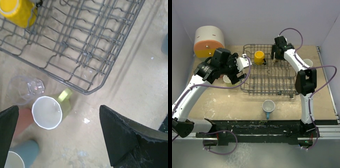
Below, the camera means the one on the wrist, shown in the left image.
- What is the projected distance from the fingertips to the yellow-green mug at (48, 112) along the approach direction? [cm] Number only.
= 12.8
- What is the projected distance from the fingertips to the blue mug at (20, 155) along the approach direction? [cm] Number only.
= 2.9
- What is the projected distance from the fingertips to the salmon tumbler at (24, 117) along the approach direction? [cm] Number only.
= 12.8
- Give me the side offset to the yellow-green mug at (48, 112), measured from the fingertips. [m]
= 0.042 left
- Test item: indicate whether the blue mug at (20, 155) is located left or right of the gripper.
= left
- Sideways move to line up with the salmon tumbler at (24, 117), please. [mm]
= 119 left
